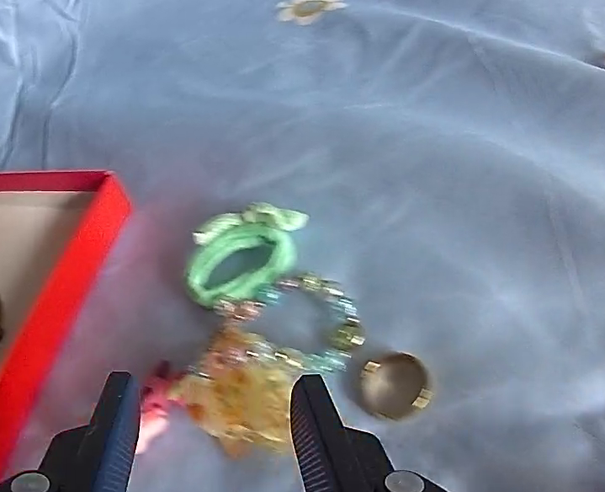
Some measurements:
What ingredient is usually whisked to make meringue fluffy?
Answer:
Egg whites
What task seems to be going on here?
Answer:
The gripper seems to be picking up small accessories, perhaps to put them in a box.
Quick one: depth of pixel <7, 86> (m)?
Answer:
0.400 meters.
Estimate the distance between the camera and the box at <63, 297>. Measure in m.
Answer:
0.215 meters.
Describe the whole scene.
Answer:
A two-fingered gripper reaches over a bluish-grey cloth with a few small accessories on it, including a green band with a bow, a pastel beaded bracelet, a gold-coloured ring-shaped item and a yellowish, blurry item. Part of an open red box is on the left, and a flower-like shape is at the top.
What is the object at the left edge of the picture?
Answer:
An open red box
